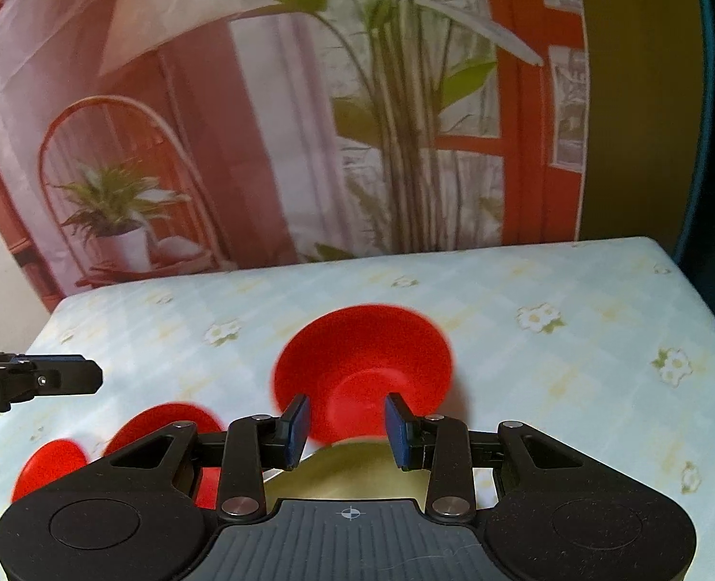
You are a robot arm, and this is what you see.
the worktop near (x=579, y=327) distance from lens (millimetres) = 276
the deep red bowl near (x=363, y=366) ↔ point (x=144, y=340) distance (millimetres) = 281
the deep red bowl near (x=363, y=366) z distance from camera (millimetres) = 277
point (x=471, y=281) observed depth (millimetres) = 356
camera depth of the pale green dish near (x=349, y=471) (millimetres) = 166
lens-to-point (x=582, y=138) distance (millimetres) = 335
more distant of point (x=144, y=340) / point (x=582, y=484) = point (x=144, y=340)
